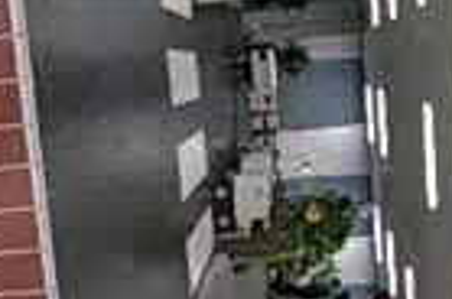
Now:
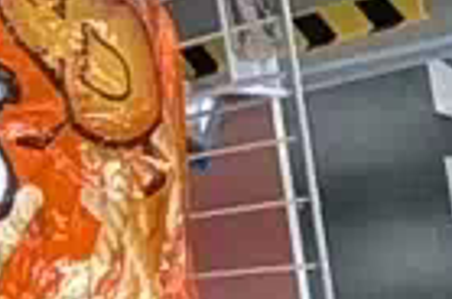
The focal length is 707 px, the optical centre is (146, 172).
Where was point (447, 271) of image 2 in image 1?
[162, 153]
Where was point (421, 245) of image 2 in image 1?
[140, 128]
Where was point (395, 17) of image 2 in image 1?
out of view
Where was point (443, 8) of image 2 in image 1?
out of view
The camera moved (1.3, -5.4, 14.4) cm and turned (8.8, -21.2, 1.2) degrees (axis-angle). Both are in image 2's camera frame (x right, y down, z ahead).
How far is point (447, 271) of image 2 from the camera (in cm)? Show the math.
Match in image 1: (162, 153)
Lens distortion: small
Without the rotation = (162, 153) rotated by (-8.8, 21.2, -1.2) degrees = (441, 263)
Shift in y = 263 - 271 = -8 px, too small to triangulate
Depth by eye ≈ 561.3 cm
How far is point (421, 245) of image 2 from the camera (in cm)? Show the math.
Match in image 1: (140, 128)
Lens distortion: small
Without the rotation = (140, 128) rotated by (-8.8, 21.2, -1.2) degrees = (414, 236)
Shift in y = 236 - 245 = -9 px, too small to triangulate
Depth by eye ≈ 512.5 cm
